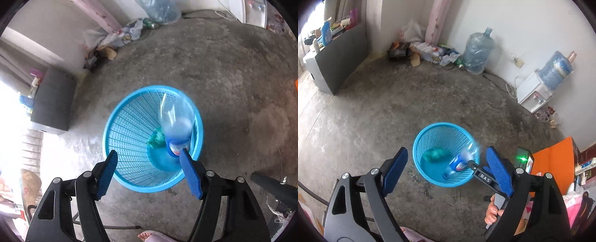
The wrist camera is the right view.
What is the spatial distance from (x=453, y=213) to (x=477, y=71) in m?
1.176

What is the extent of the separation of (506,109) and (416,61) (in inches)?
36.18

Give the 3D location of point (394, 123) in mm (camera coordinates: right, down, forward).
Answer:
(-311, 31, 613)

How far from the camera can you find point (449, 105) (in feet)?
2.566

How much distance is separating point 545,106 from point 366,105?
1732mm

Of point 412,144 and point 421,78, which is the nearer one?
point 412,144

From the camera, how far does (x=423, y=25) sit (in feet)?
2.981

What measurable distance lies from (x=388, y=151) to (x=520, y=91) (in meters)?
1.334

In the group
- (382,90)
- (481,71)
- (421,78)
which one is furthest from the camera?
(481,71)

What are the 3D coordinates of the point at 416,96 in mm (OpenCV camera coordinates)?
(-211, -148, 745)

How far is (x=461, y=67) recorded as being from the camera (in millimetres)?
1008

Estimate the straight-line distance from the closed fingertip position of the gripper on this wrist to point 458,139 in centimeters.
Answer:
37.5

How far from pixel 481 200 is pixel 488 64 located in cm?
129.2

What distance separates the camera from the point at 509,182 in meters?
0.064

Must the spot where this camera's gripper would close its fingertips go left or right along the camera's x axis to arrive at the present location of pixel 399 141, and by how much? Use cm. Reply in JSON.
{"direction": "left", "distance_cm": 26.2}

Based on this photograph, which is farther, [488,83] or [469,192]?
[488,83]

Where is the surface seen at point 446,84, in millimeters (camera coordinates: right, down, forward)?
(-16, -267, 874)

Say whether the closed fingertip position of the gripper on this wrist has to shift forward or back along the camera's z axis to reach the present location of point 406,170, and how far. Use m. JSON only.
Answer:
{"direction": "forward", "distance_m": 0.385}

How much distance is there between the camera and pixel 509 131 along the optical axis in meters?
0.825

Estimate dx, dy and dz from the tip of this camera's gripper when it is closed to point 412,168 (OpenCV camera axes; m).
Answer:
(-0.184, 0.224, 0.399)

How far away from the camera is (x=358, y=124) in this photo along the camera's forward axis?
1.761 feet

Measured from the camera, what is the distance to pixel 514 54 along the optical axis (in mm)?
922

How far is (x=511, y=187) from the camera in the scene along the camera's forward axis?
0.197ft

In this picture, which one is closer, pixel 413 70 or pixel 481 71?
pixel 413 70

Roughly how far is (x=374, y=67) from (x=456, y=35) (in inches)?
35.79

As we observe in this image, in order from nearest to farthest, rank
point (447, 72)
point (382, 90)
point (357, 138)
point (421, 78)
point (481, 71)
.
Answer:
point (357, 138), point (382, 90), point (421, 78), point (447, 72), point (481, 71)

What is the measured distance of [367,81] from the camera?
687mm
